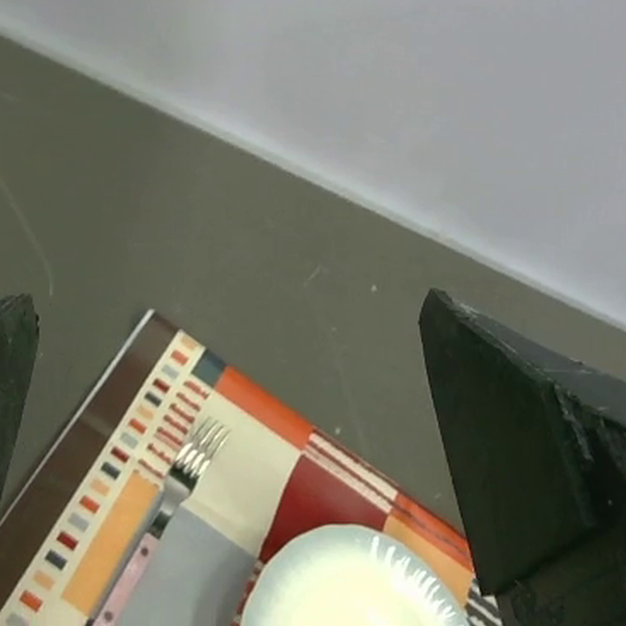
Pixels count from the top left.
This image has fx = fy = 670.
From fingertips to the white plate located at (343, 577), what's the distance? Answer in inches. Answer in JSON.
Answer:
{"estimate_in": 17}
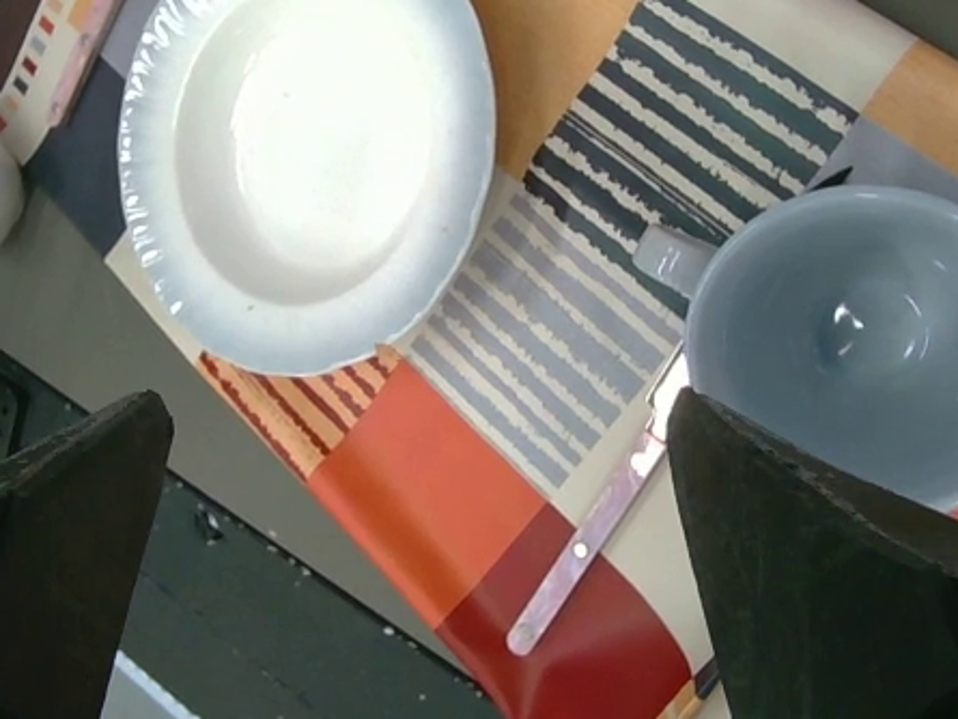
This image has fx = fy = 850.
From fingertips to the placemat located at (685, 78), what's the distance? Answer in inches. Answer in JSON.
Answer:
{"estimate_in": 9}
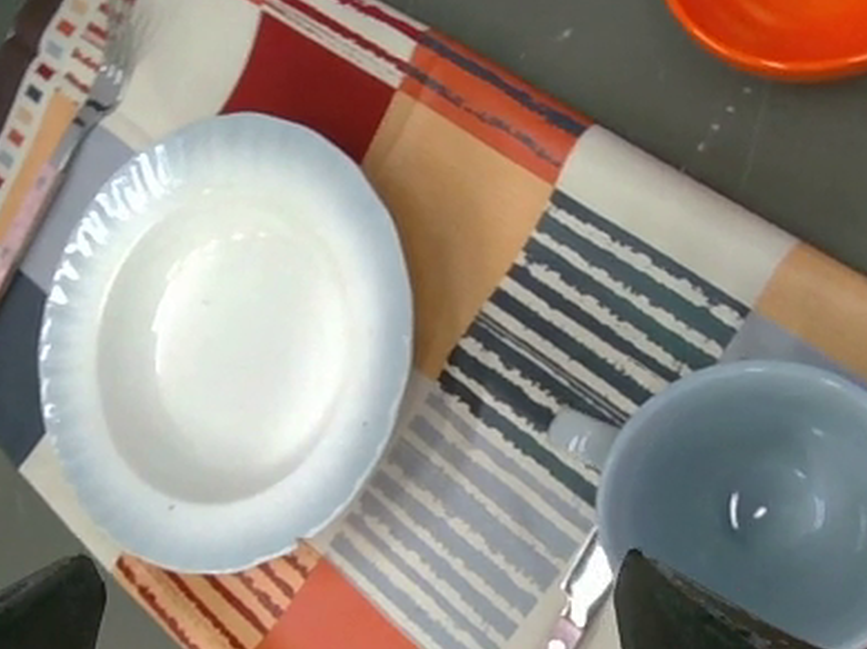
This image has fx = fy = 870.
From fingertips to the white plate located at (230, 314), what's the distance? Answer in inches. Answer in JSON.
Answer:
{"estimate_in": 12}
